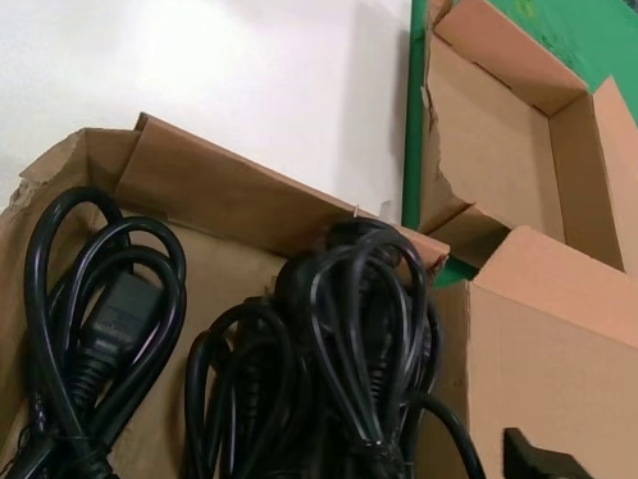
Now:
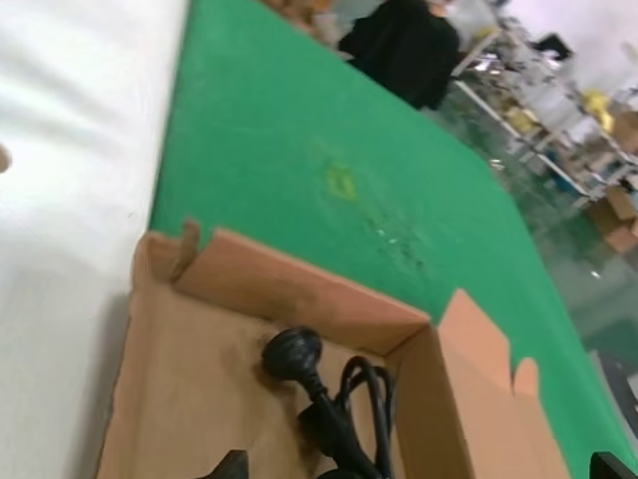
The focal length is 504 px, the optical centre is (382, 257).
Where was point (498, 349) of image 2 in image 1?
[634, 141]
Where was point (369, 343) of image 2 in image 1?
[541, 103]
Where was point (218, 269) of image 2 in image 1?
[462, 18]
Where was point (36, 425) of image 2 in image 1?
[377, 74]
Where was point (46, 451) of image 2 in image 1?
[383, 86]
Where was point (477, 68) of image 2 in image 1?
out of view
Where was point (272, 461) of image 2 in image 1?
[483, 136]
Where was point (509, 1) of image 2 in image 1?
out of view
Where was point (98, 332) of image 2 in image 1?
[396, 44]
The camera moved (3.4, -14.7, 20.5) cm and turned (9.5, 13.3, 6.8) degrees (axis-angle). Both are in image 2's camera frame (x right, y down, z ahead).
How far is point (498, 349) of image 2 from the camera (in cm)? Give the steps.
Same point in image 1: (634, 141)
Lens distortion: small
Without the rotation = (634, 141) rotated by (-9.5, -13.3, -6.8) degrees = (488, 213)
Shift in y = 213 - 349 = -136 px
Pixels from centre = 213 - 257 = -44 px
Depth = (focal length · move down - pixels from centre · move ahead) / shift = (504 · (-14.7) - (-44) · 20.5) / (-136) = (-7408.8 - (-902)) / (-136) = -6506.8 / (-136) = 47.8 cm
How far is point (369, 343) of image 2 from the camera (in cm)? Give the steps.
Same point in image 1: (541, 103)
Lens distortion: small
Without the rotation = (541, 103) rotated by (-9.5, -13.3, -6.8) degrees = (403, 186)
Shift in y = 186 - 343 = -157 px
Pixels from centre = 186 - 257 = -71 px
Depth = (focal length · move down - pixels from centre · move ahead) / shift = (504 · (-14.7) - (-71) · 20.5) / (-157) = (-7408.8 - (-1455.5)) / (-157) = -5953.3 / (-157) = 37.9 cm
